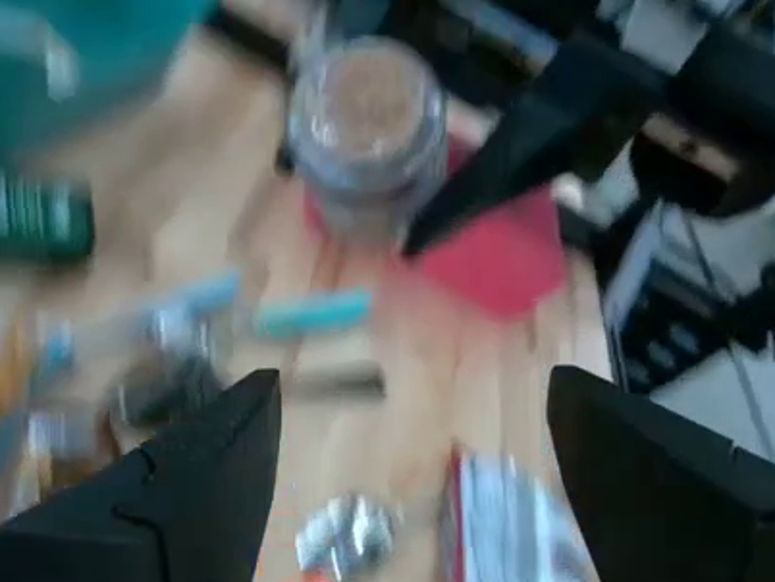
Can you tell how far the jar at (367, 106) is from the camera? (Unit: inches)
I'd say 5.7 inches.
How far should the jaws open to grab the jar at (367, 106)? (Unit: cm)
I'd put it at 3.8 centimeters.
